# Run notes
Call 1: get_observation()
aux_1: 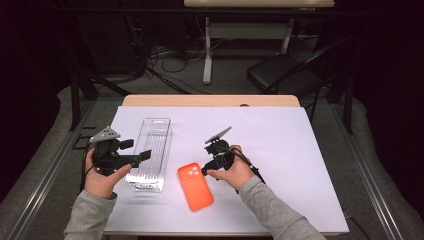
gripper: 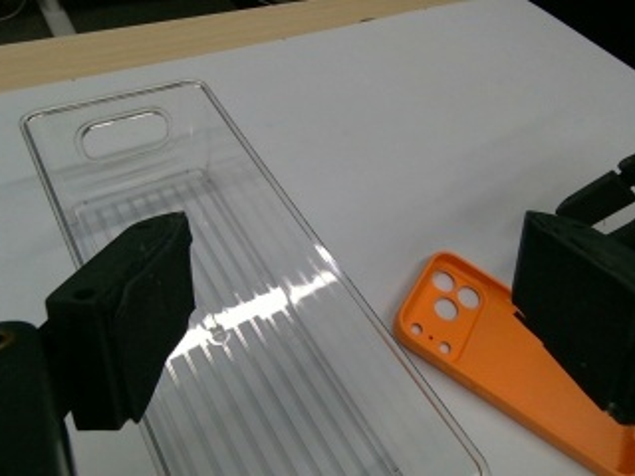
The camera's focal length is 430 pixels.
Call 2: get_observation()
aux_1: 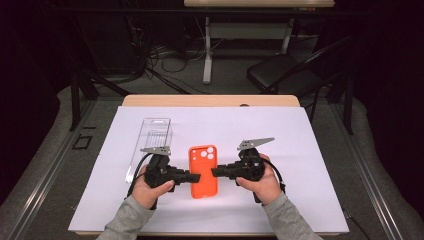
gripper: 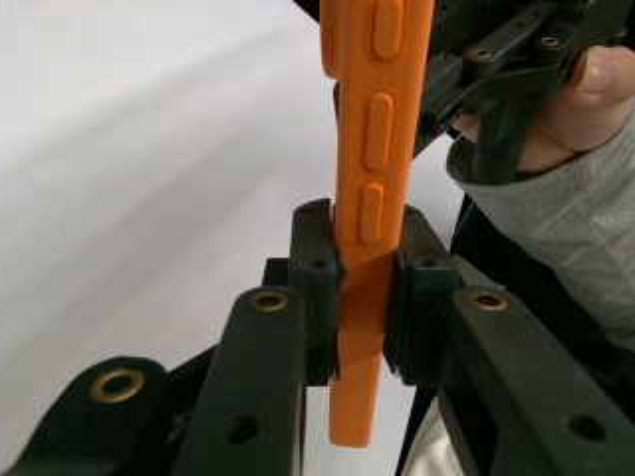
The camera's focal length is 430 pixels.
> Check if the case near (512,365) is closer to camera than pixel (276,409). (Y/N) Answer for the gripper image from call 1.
N.
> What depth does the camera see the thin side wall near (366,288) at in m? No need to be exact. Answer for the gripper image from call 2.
About 0.10 m.
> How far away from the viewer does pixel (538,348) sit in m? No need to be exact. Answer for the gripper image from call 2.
About 0.06 m.
